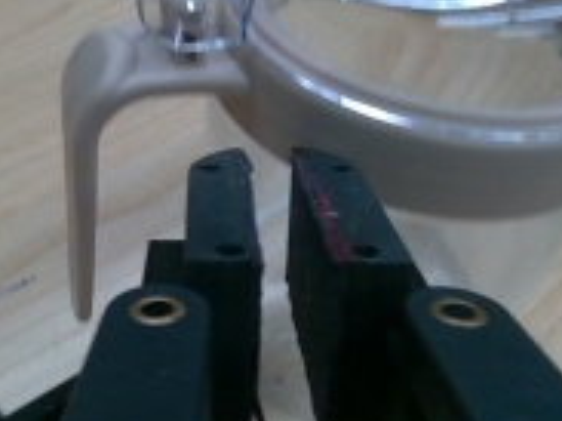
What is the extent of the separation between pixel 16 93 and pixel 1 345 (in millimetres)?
102

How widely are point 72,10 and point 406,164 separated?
21.3 cm

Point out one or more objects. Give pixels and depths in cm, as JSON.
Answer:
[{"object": "beige handle", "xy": [93, 149], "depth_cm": 11.1}]

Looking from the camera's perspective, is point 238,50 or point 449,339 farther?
point 238,50

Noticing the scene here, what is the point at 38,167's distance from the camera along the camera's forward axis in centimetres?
20.5

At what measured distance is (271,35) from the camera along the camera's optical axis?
10.4 centimetres

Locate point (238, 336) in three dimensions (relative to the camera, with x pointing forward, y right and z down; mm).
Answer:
(78, -5, 14)

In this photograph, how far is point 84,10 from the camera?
26.8 centimetres

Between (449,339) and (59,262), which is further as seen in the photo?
(59,262)

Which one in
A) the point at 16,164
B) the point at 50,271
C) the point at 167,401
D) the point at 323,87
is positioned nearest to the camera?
the point at 167,401

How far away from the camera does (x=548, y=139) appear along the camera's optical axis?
97mm

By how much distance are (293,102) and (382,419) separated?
4.1 cm

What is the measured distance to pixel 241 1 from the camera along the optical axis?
0.10 metres

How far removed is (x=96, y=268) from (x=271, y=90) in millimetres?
102

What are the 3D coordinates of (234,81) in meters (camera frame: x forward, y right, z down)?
(0.105, -0.007, -0.021)

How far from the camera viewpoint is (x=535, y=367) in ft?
0.22

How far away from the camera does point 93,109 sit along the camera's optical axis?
0.10 meters

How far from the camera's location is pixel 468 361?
6.8 centimetres
